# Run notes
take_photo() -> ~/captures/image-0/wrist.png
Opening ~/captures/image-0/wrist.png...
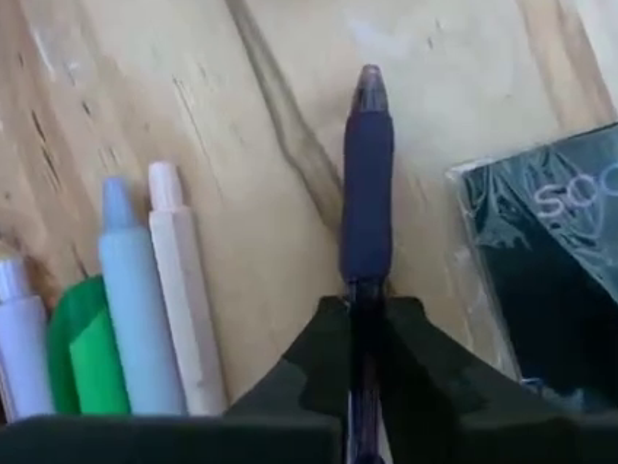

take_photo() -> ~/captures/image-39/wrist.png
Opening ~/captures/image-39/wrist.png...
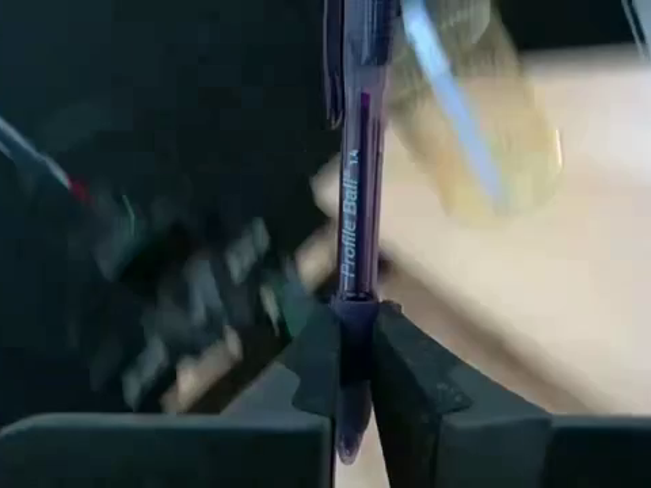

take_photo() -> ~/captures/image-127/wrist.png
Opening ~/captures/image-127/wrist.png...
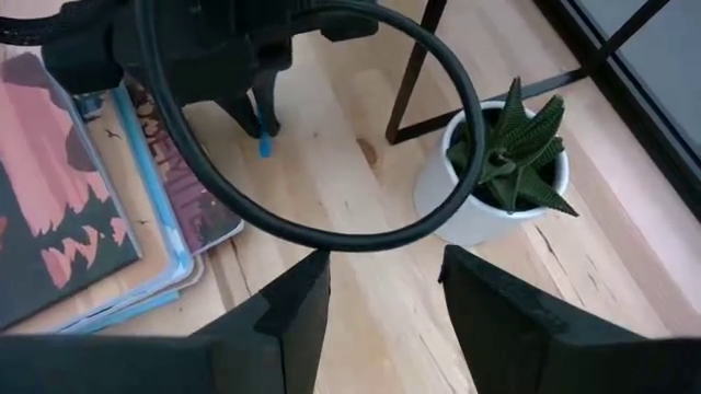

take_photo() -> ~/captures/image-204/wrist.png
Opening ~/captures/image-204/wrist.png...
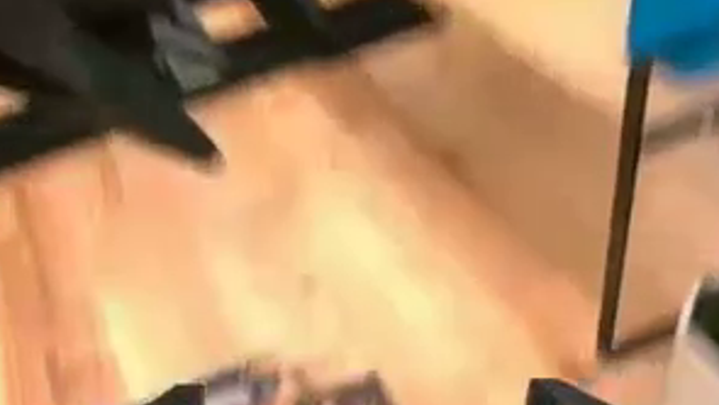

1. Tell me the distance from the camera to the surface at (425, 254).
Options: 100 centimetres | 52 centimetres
52 centimetres
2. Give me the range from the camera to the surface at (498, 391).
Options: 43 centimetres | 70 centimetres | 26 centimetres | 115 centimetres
43 centimetres
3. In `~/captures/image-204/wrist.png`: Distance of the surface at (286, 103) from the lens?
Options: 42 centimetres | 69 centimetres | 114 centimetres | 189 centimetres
69 centimetres
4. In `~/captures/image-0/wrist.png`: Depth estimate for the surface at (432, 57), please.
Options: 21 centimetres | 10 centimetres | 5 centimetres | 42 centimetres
10 centimetres
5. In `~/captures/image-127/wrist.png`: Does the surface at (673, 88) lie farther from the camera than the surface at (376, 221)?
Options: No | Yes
Yes
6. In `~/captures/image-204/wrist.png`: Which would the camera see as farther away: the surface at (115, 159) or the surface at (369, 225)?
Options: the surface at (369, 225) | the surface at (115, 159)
the surface at (115, 159)
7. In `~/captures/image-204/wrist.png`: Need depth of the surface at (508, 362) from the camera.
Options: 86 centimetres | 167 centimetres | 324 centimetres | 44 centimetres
44 centimetres
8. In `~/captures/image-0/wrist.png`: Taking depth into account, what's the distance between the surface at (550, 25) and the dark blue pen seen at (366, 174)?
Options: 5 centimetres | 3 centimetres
5 centimetres
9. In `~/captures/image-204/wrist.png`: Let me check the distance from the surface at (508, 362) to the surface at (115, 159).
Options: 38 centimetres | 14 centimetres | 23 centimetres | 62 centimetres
38 centimetres
